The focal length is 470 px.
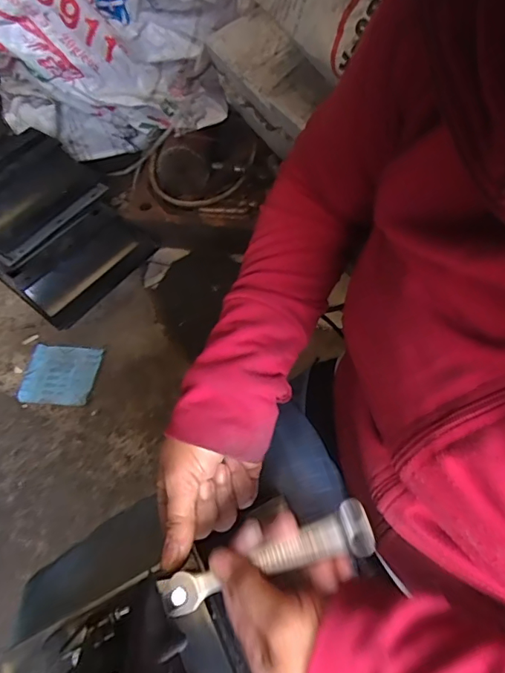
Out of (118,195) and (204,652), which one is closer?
(204,652)

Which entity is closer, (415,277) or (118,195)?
(415,277)

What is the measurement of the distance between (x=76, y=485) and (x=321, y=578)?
0.710 metres

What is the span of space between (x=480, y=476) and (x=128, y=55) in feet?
3.279

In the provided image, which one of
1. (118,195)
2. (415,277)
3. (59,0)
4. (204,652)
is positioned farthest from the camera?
(118,195)

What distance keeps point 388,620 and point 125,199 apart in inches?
43.14

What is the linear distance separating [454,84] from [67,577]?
46.0 centimetres

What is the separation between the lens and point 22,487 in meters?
0.908

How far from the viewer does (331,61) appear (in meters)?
0.522

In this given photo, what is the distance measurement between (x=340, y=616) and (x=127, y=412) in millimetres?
725

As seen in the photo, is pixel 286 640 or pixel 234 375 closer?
pixel 286 640

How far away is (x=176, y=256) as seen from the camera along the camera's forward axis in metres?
1.074

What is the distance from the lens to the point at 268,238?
396mm

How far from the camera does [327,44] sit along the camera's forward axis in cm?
51.9

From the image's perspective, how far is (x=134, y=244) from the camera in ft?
3.255

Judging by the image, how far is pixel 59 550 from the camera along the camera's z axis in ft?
2.806

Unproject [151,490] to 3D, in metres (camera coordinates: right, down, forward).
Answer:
(-0.167, 0.265, 0.869)

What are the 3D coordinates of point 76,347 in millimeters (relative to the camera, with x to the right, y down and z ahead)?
(-340, 18, 999)

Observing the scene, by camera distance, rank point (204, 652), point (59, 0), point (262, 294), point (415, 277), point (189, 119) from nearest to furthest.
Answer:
1. point (415, 277)
2. point (204, 652)
3. point (262, 294)
4. point (59, 0)
5. point (189, 119)

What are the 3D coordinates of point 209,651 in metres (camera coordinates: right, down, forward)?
(-0.023, 0.192, 0.305)

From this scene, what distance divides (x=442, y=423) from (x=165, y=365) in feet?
2.624

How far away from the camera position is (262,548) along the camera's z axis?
1.016 feet

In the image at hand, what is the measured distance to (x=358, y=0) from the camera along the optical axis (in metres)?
0.477
